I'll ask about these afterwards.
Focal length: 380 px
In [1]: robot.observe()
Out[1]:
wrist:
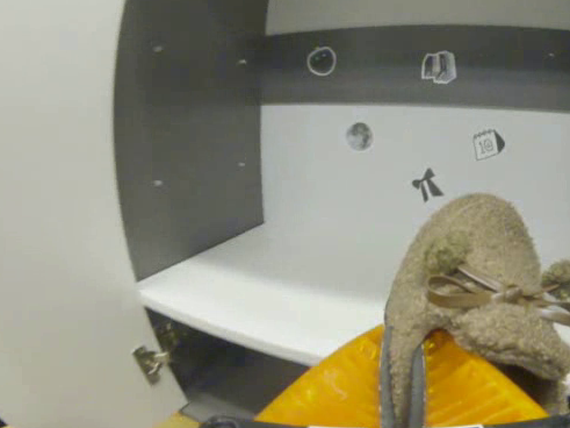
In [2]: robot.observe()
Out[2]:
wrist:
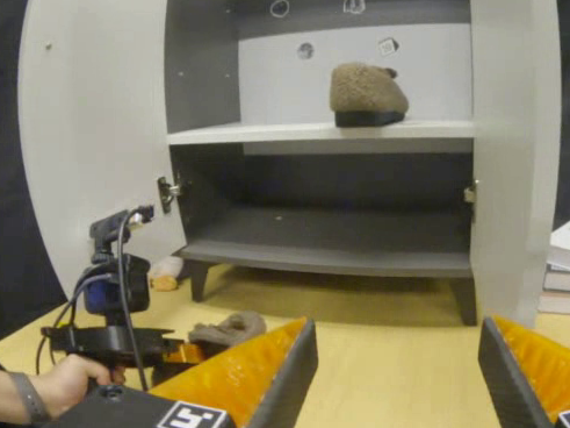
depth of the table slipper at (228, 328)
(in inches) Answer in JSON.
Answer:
{"value_in": 17.8}
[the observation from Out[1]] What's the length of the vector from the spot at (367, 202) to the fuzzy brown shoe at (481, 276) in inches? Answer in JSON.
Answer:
{"value_in": 15.1}
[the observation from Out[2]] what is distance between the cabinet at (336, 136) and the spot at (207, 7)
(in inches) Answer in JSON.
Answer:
{"value_in": 17.3}
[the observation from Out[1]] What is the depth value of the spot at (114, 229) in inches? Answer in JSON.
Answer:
{"value_in": 13.6}
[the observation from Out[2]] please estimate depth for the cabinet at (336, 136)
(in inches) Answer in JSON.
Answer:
{"value_in": 17.7}
